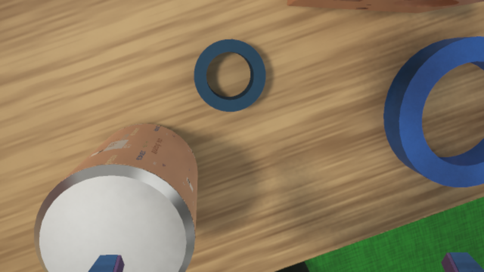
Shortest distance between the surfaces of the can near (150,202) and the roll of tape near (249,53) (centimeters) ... 3.2
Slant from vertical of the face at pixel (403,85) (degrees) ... 0
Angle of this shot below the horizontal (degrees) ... 76
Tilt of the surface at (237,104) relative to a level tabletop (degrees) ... 0
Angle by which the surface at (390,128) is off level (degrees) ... 90
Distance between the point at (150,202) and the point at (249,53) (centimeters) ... 12.6
